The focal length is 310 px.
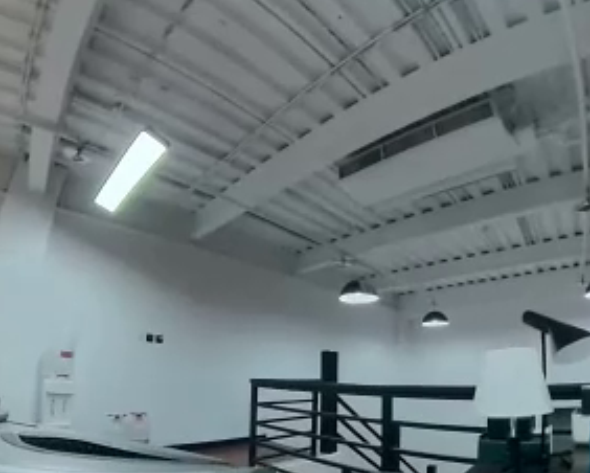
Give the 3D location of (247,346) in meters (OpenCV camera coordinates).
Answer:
(-0.601, 1.341, 3.736)

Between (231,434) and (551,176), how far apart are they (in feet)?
14.502

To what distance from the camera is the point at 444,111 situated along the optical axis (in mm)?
2087

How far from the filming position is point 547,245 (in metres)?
3.563

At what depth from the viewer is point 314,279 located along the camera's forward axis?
4715mm

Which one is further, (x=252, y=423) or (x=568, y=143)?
(x=252, y=423)

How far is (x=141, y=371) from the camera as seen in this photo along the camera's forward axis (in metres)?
2.902

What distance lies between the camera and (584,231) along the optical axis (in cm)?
269.3

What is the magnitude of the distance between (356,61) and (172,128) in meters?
1.469

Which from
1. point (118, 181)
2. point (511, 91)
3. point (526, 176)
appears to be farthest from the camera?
point (526, 176)

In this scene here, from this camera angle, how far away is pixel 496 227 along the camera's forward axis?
11.418 feet

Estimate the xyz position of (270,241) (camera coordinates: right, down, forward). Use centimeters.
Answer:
(-33.1, 6.7, 438.2)

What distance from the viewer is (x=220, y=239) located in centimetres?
393.2

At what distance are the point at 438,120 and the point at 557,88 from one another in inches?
34.45

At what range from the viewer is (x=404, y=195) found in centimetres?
295.3

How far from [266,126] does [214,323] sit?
2.263 metres

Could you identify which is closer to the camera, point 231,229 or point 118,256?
point 118,256

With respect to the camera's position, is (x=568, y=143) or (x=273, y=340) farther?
(x=273, y=340)

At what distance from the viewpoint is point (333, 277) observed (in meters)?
4.988

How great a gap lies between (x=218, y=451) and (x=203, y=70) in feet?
11.891

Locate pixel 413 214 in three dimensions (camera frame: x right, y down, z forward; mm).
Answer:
(1337, -282, 3511)

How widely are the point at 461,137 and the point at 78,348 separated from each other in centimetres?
367.0

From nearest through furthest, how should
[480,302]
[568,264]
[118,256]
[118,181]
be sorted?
1. [118,181]
2. [118,256]
3. [568,264]
4. [480,302]
